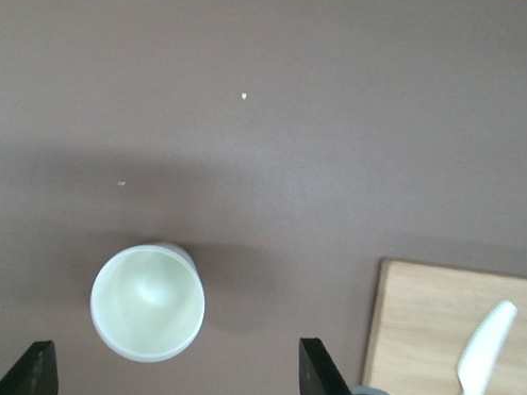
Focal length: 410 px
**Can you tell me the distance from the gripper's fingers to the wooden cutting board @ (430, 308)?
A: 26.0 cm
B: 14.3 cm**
A

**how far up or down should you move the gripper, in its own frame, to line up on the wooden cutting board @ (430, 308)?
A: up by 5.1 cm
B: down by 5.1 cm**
B

